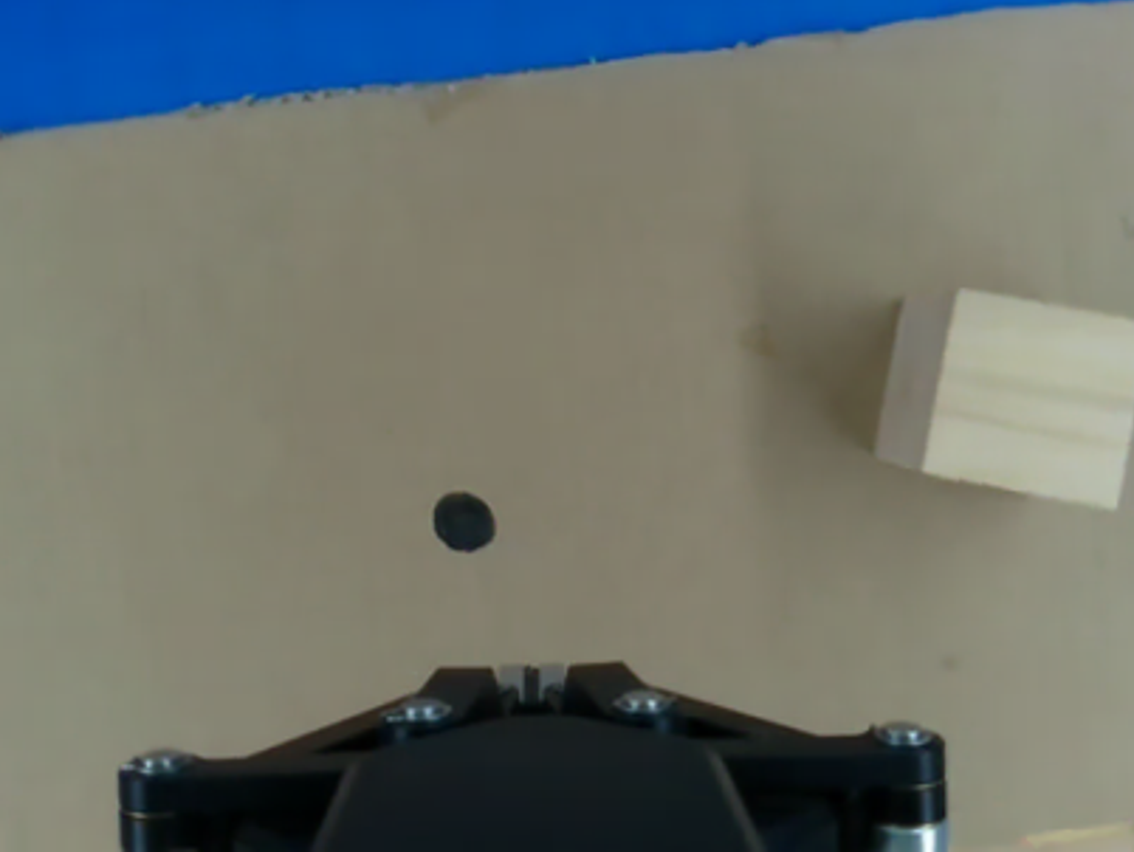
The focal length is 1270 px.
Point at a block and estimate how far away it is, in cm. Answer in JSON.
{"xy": [1016, 373], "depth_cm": 39.2}
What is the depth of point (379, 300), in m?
0.455
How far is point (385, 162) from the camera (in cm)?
45.5
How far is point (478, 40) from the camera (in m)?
0.456
